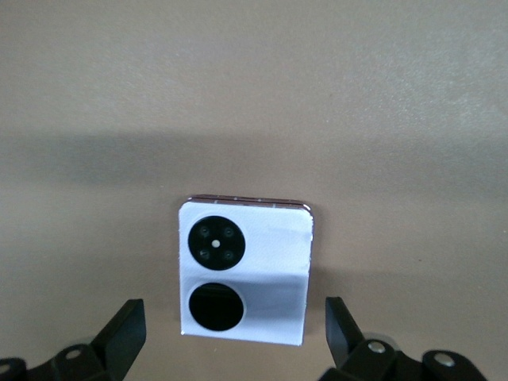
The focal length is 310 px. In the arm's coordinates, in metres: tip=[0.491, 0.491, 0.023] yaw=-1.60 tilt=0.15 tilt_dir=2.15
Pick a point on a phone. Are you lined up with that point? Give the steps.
Phone: at (243, 275)
Going straight down, the gripper lands at: (236, 299)
Gap right in the image ≈ 0.004 m
Gap up in the image ≈ 0.014 m
Image right, in the arm's axes = (cos(yaw), sin(yaw)) = (cos(-1.60), sin(-1.60)) = (-0.029, -1.000)
Image up, in the arm's axes = (-sin(yaw), cos(yaw)) = (1.000, -0.029)
Move = gap right × image right + gap up × image up = 0.004 × (-0.029, -1.000) + 0.014 × (1.000, -0.029) = (0.014, -0.004) m
Goal = tip + move = (0.491, 0.491) + (0.014, -0.004) = (0.505, 0.487) m
Length of the move = √(0.014² + (-0.004)²) = 0.015 m
Lined up (within 0.02 m)? 0.015 < 0.02, so yes
